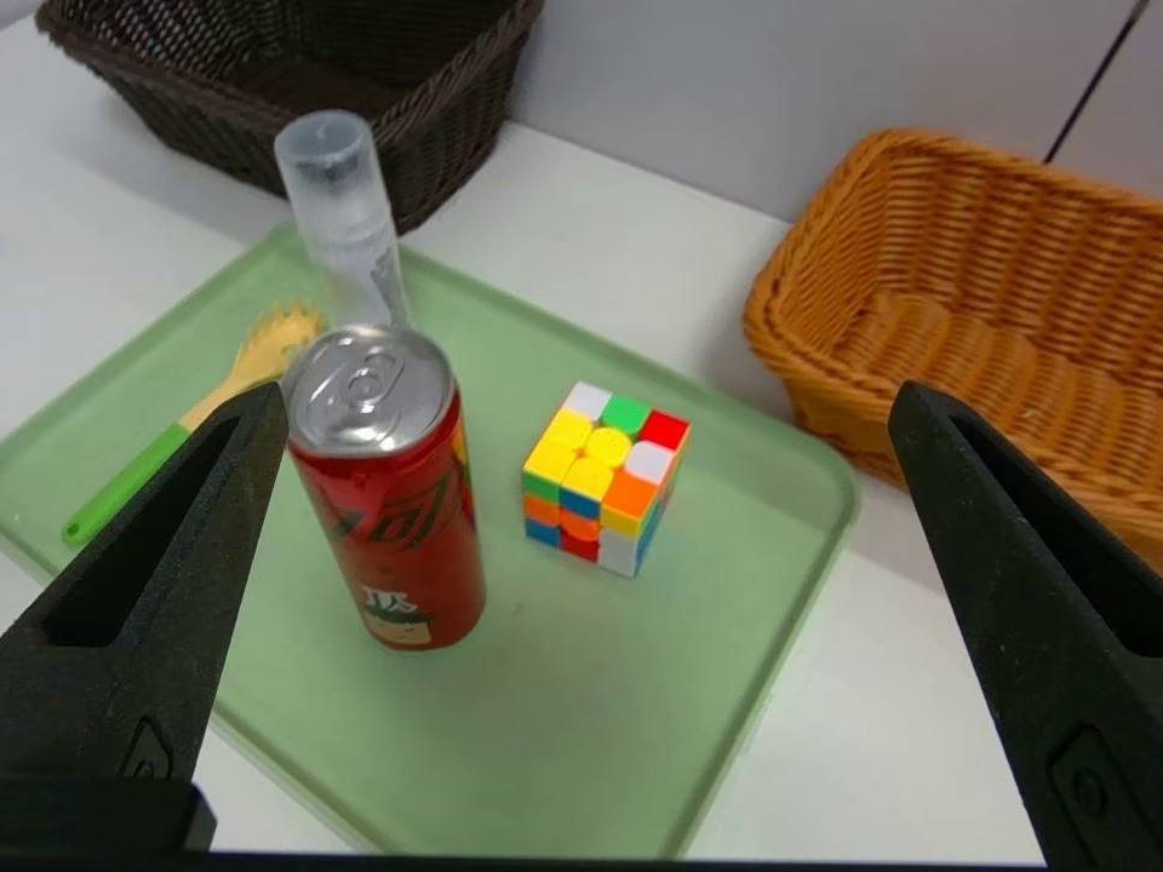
- When adding a border on one side to centre the dark basket located at [271, 62], which side gets the border, right or left?
= left
- For someone standing behind the camera and looking the same way, is the dark basket located at [271, 62] to their left or right?
= left
